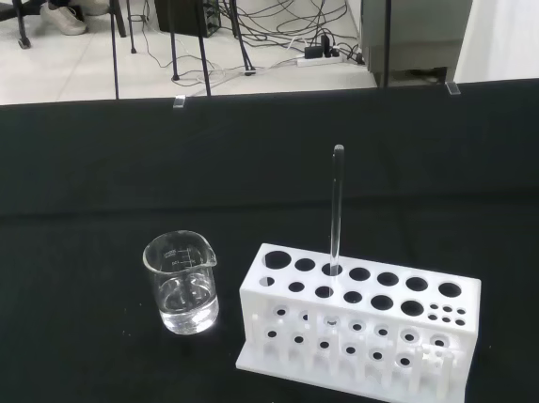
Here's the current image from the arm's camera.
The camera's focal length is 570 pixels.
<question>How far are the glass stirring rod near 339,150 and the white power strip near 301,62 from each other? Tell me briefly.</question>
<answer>Best guess: 2573 mm.</answer>
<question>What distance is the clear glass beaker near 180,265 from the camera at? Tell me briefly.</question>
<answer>647 mm.</answer>
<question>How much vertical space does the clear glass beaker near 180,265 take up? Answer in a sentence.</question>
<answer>It stands 99 mm high.</answer>
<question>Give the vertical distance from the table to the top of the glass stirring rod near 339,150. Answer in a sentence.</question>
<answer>Its top is 245 mm up.</answer>
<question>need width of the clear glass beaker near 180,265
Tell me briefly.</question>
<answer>Looks like 62 mm.</answer>
